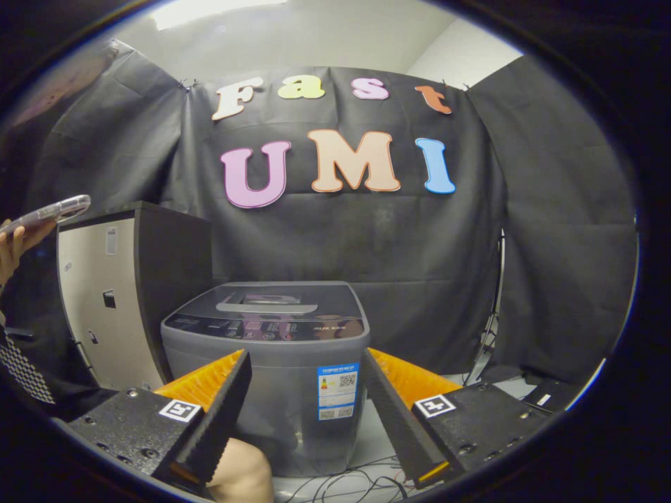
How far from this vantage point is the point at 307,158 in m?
0.78

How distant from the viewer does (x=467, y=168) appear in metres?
0.81

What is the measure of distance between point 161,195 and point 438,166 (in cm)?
117.3

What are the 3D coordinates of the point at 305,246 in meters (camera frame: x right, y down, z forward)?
(-0.103, -0.019, 0.797)

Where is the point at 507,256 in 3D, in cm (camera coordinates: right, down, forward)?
(77.0, 1.2, 80.6)

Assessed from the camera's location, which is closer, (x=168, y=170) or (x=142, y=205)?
(x=142, y=205)

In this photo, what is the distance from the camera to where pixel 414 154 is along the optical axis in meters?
0.81

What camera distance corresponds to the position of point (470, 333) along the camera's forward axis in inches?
33.14

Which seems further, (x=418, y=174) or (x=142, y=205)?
(x=418, y=174)

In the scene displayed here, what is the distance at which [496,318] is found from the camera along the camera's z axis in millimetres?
869

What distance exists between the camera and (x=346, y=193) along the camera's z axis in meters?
0.80

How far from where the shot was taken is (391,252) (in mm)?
810

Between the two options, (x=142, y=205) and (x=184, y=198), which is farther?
(x=184, y=198)

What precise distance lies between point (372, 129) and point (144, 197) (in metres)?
0.97

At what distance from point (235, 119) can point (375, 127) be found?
0.59 m

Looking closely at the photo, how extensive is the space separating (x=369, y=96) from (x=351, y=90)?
0.295 feet

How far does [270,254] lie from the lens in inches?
31.24

